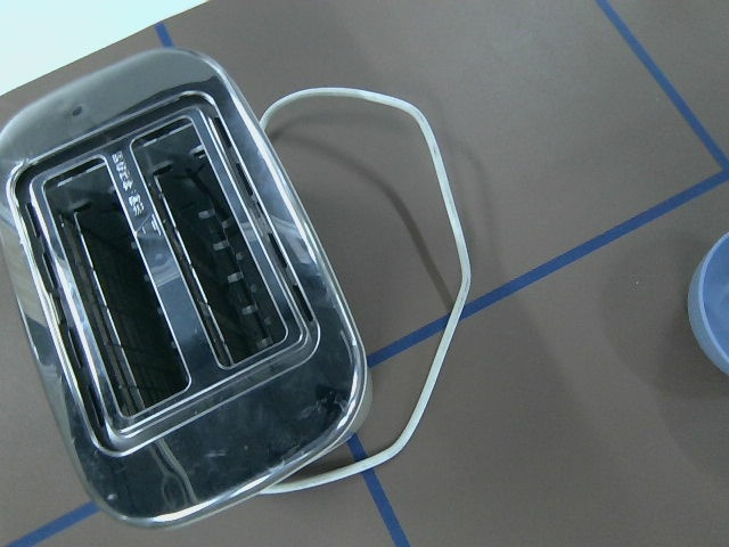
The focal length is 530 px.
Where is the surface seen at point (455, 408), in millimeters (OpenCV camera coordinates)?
(73, 107, 427)

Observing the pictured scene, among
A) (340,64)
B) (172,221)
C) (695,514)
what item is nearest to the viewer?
(172,221)

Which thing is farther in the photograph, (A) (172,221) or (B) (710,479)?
(B) (710,479)

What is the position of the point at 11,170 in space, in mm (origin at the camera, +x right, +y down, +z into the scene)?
(-197, -59, 294)

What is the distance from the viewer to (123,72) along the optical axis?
0.305m

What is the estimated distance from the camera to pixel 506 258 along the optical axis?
457 mm

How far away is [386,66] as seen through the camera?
512 mm

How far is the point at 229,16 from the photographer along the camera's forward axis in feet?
1.755

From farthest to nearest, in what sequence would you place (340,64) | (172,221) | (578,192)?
(340,64) → (578,192) → (172,221)

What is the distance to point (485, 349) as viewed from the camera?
438mm

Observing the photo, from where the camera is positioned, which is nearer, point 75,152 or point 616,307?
point 75,152

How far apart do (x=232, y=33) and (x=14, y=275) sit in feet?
1.153

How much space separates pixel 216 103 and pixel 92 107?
7.2 centimetres

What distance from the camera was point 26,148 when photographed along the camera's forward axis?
29.7 cm

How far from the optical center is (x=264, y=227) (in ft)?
0.919

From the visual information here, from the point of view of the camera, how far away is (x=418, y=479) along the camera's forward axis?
1.358 ft

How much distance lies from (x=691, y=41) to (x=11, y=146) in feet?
1.886

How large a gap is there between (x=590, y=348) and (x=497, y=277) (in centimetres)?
9.4

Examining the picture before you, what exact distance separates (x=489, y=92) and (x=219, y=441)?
15.78 inches

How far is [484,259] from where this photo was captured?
0.458 metres

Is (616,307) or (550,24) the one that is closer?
(616,307)

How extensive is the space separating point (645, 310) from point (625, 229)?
72mm

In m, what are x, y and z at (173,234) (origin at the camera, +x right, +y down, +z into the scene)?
(-0.104, -0.023, 0.288)
